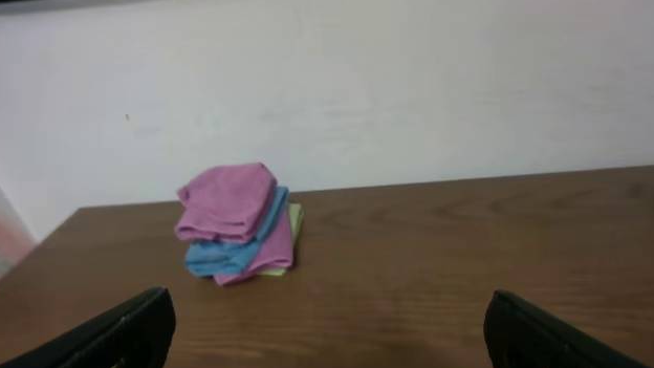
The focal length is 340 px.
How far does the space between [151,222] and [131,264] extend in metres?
0.11

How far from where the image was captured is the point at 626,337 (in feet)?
1.18

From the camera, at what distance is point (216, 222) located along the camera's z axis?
0.45m

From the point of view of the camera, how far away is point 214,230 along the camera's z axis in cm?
44.0

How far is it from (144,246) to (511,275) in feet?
1.87

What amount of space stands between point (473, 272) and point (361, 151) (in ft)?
1.03

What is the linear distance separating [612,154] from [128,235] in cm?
92.7

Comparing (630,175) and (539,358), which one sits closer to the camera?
(539,358)

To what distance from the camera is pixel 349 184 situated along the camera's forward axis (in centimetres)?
71.0

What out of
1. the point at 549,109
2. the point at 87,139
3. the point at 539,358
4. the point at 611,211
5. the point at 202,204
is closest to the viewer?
the point at 539,358

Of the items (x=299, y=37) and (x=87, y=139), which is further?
(x=87, y=139)

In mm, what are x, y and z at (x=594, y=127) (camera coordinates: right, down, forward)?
(503, -106, 633)

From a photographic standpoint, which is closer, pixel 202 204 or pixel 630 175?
pixel 202 204

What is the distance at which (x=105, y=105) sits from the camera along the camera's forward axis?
66.4 cm

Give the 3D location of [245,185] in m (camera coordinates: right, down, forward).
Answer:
(-0.120, 0.002, 0.503)

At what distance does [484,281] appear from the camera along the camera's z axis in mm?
442

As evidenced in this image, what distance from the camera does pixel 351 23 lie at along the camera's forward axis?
0.58 m

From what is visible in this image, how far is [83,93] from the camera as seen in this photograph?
25.79 inches

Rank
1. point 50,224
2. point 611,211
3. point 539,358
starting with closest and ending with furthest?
point 539,358 → point 611,211 → point 50,224

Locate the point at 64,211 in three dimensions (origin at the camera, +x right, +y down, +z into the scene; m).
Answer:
(-0.610, 0.064, 0.781)

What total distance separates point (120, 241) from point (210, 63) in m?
0.36

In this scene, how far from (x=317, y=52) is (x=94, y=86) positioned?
433 mm

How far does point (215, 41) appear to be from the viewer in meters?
0.60
